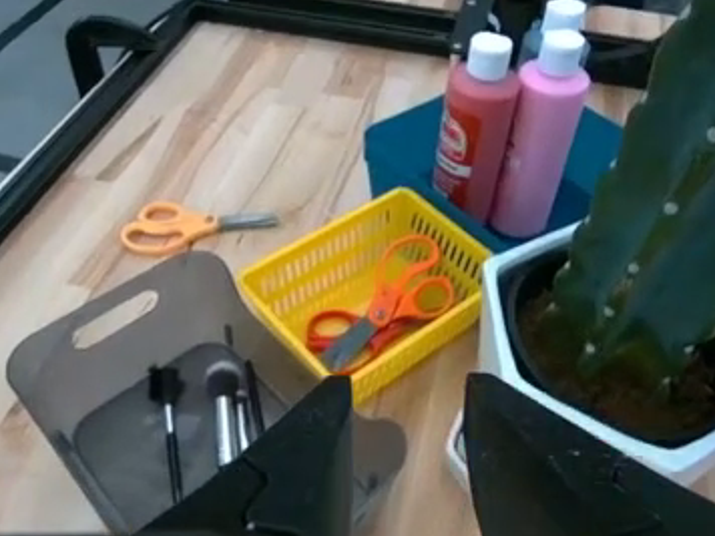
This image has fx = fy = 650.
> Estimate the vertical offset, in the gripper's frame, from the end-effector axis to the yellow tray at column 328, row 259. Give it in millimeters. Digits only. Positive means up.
-83
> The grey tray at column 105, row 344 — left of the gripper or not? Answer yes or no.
Yes
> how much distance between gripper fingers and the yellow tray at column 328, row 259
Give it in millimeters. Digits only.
366
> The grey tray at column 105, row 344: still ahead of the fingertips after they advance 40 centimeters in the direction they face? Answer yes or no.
No
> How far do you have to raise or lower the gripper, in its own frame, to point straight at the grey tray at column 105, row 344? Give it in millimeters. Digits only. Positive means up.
-110
